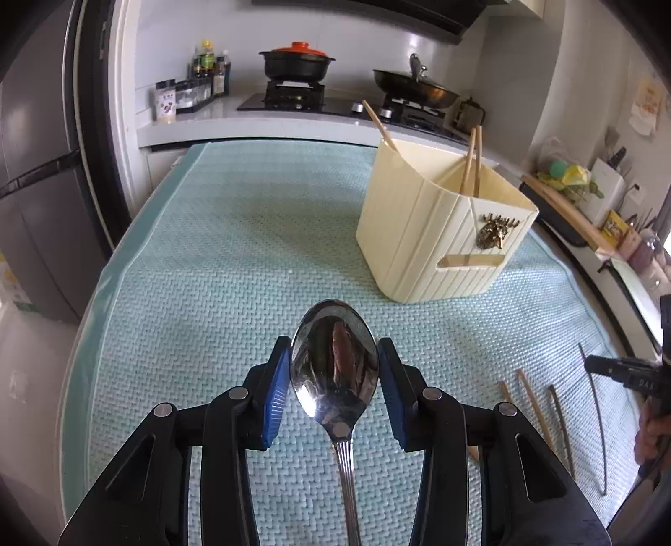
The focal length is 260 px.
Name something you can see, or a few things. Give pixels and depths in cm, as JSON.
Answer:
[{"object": "wok", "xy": [414, 87], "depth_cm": 62.0}, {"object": "steel spoon", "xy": [334, 361], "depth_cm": 10.8}, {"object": "red-lidded pot", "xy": [298, 63], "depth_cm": 56.6}, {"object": "cream ribbed utensil holder", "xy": [436, 235], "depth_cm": 19.1}]

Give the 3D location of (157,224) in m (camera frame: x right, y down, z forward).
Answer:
(-0.231, -0.070, 0.278)

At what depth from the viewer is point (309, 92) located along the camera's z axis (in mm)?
654

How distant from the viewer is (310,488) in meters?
0.128

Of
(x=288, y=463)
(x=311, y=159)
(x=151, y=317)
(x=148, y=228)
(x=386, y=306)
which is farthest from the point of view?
(x=311, y=159)

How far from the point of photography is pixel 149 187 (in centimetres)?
53.1

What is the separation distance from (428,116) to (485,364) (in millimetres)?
859

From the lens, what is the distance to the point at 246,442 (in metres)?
0.063

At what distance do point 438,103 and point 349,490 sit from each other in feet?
3.177

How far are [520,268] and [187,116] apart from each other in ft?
2.631

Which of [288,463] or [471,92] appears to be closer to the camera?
[288,463]

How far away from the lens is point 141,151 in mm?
456

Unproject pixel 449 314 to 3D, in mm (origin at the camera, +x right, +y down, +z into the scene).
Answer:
(123, 38, 254)

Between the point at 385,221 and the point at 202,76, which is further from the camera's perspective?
the point at 202,76

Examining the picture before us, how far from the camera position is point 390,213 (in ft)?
0.746

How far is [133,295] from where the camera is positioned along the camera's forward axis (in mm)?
198

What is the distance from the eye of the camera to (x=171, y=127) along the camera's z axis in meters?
0.446

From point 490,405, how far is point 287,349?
19.7 cm
